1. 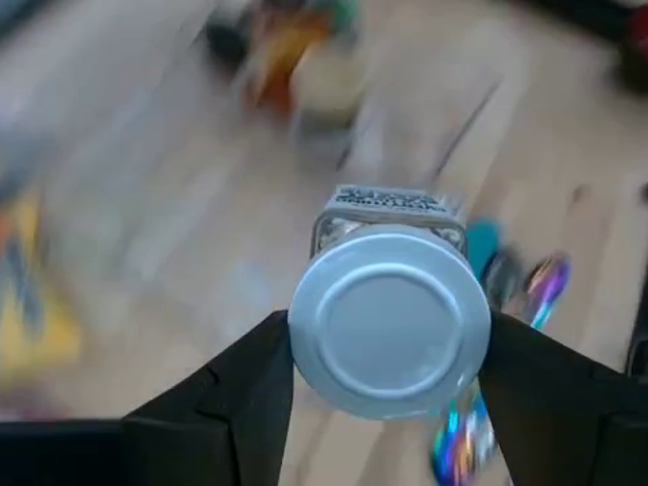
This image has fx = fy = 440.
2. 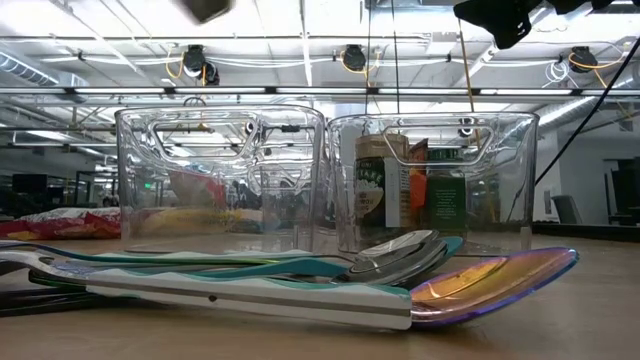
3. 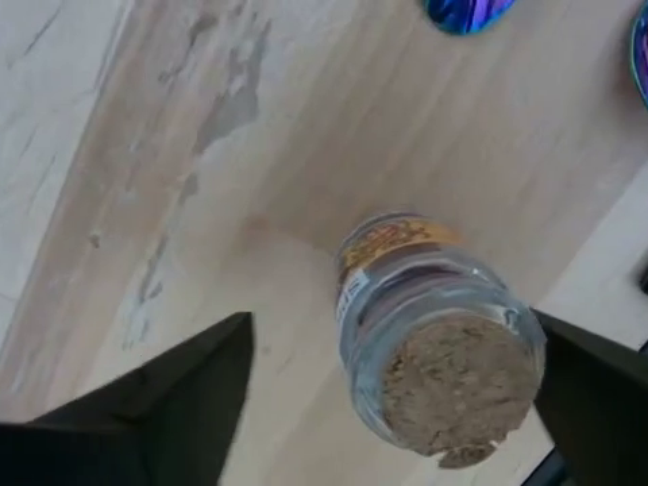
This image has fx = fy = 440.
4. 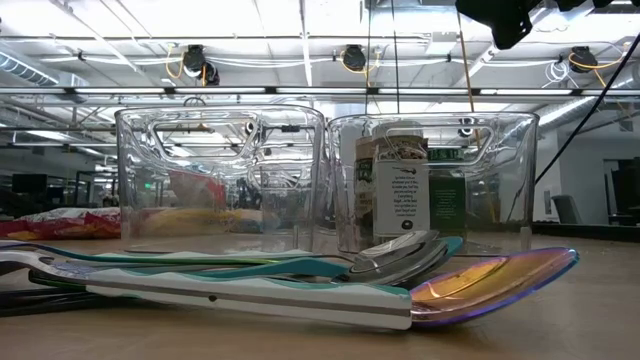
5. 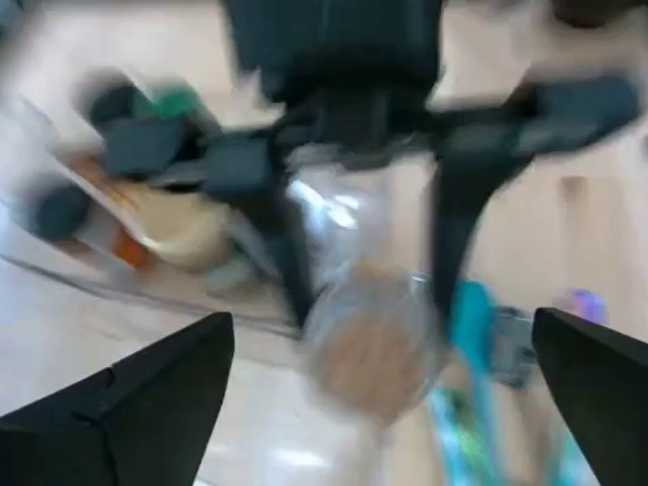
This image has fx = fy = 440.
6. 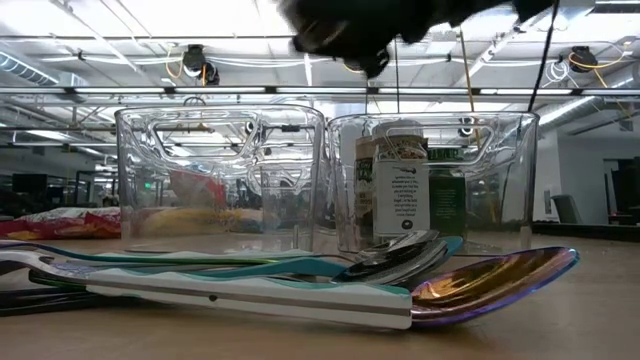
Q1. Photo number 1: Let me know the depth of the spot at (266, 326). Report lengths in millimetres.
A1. 95

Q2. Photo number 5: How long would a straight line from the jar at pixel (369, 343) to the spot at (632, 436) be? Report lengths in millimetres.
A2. 73

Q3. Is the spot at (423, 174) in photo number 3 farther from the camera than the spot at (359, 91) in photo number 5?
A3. no

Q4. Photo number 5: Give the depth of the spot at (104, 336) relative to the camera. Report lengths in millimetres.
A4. 373

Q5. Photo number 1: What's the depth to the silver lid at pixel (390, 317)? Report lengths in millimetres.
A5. 100

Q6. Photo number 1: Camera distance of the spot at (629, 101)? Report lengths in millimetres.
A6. 554

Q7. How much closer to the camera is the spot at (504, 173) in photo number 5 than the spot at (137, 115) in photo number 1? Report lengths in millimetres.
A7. 319

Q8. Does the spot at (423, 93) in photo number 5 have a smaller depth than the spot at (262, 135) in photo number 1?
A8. yes

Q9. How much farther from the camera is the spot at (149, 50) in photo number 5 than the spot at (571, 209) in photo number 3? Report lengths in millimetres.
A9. 390

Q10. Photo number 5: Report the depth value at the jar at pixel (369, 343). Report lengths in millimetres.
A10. 134

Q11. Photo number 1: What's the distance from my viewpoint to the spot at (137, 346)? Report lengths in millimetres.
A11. 371

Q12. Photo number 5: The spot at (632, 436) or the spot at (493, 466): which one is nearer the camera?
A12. spot at (632, 436)

